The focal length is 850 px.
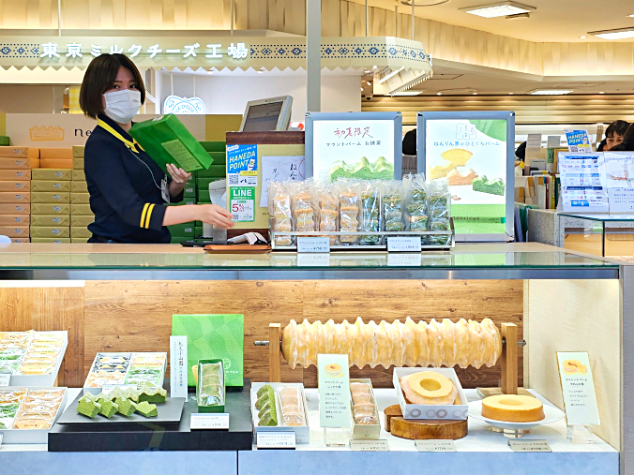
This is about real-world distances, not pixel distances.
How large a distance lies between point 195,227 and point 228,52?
3.26 m

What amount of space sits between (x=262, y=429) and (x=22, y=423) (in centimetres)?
68

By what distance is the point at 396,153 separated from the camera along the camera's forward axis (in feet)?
9.14

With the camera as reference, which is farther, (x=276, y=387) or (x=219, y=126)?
(x=219, y=126)

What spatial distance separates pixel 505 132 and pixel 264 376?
43.8 inches

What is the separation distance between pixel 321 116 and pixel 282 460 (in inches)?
44.3

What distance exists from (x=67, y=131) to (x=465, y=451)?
20.4 ft

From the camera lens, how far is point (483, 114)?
283 centimetres

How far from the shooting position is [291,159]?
2.82 meters

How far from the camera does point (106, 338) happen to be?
9.20ft

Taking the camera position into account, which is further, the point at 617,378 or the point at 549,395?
the point at 549,395

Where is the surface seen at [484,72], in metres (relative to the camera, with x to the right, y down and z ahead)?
(2.49, -2.47, 13.39)

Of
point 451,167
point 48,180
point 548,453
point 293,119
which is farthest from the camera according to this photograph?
point 293,119

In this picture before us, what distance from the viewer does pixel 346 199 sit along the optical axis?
2.53 metres

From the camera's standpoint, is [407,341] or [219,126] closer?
[407,341]

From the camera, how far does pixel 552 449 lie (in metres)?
2.39

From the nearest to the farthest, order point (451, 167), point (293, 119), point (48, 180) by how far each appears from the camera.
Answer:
point (451, 167)
point (48, 180)
point (293, 119)

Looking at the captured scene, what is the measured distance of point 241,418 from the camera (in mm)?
2434

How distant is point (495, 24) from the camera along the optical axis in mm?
13003

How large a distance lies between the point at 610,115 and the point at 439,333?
15158 mm

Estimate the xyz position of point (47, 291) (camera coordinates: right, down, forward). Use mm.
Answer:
(-906, 181, 2775)

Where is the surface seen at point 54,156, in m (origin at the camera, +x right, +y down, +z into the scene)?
(-2.32, -0.72, 7.39)

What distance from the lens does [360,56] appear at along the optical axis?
957 cm
